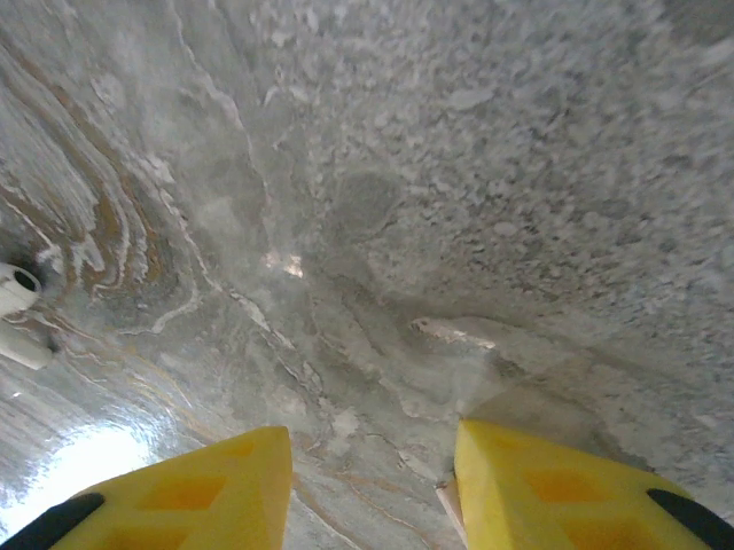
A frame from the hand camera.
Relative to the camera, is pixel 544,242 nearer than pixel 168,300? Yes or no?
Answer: yes
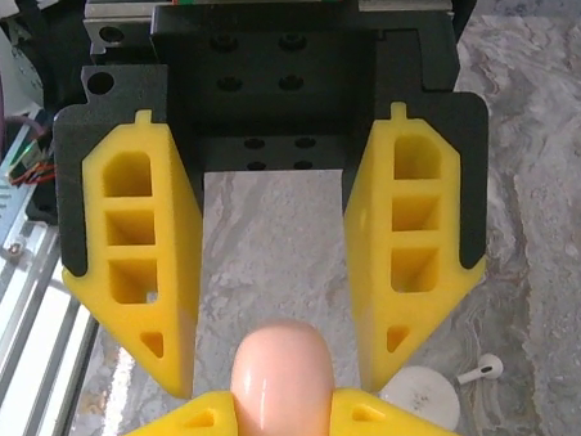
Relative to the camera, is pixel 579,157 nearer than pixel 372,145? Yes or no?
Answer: no
